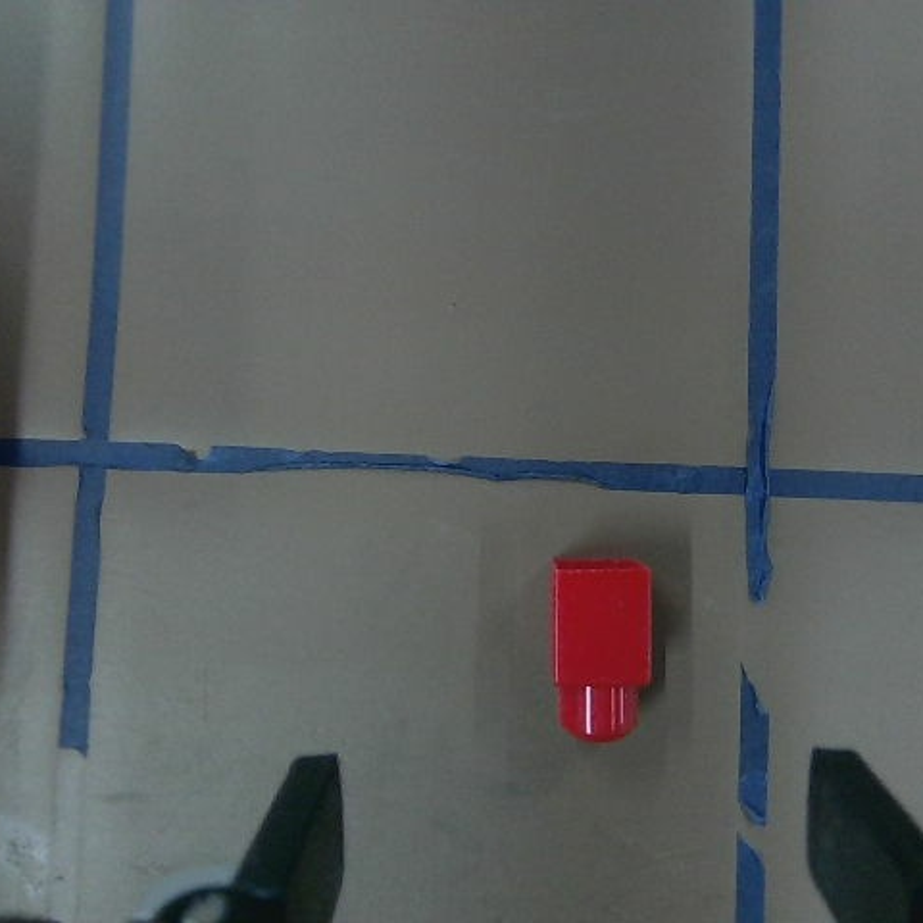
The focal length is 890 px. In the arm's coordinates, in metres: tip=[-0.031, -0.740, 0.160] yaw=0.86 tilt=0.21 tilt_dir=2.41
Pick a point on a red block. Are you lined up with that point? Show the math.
Red block: at (602, 597)
Where the gripper would land: (541, 670)
Gap right in the picture ≈ 0.019 m
Gap up in the picture ≈ 0.027 m
Picture right, in the arm's axes = (cos(yaw), sin(yaw)) = (cos(0.86), sin(0.86)) = (0.652, 0.758)
Picture up, in the arm's axes = (-sin(yaw), cos(yaw)) = (-0.758, 0.652)
Move = gap right × picture right + gap up × picture up = 0.019 × (0.652, 0.758) + 0.027 × (-0.758, 0.652) = (-0.008, 0.032) m
Goal = tip + move = (-0.031, -0.740) + (-0.008, 0.032) = (-0.039, -0.708) m
Distance to move = √((-0.008)² + 0.032²) = 0.033 m
Lined up (within 0.02 m)? 0.033 ≥ 0.02, so no
